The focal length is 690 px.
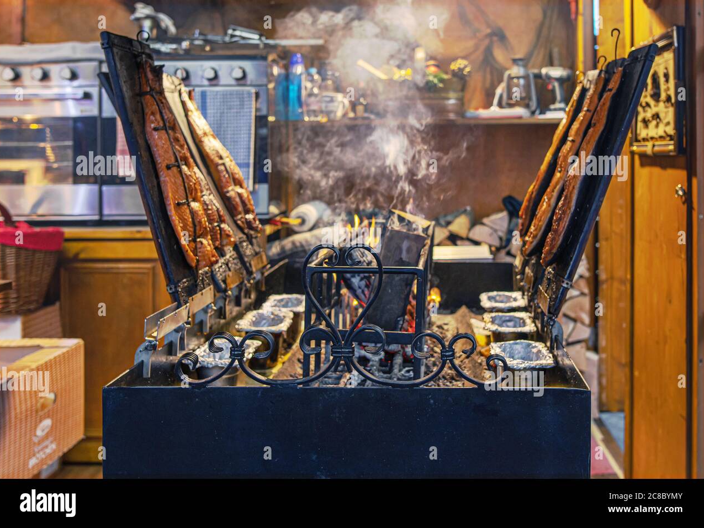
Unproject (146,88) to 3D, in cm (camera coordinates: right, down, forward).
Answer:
(-67, -57, 222)

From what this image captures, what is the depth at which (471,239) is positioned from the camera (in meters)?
4.68

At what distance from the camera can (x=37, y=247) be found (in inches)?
142

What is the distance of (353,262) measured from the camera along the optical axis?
6.36ft

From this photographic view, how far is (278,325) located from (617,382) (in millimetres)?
2907

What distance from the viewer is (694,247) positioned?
2.49 m

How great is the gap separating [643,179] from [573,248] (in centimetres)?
127

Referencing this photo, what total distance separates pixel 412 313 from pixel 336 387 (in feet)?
3.43

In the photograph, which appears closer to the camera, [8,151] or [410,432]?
[410,432]

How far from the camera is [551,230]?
7.36 ft

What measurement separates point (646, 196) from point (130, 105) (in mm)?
2212

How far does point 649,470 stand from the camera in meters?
3.06

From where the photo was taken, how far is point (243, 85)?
3999 millimetres

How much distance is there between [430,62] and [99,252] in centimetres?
250

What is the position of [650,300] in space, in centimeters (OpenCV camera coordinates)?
(131, 16, 301)

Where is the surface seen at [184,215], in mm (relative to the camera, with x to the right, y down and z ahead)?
(-547, -159, 2232)

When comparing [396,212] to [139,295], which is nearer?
[396,212]

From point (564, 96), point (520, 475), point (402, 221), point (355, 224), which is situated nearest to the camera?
point (520, 475)

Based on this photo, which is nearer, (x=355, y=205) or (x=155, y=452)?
(x=155, y=452)

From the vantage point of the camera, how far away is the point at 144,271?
3837 millimetres

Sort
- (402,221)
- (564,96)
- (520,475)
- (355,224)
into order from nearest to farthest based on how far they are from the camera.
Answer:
(520,475)
(402,221)
(355,224)
(564,96)

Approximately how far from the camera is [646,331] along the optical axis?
3.07m

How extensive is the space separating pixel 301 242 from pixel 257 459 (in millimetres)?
2601
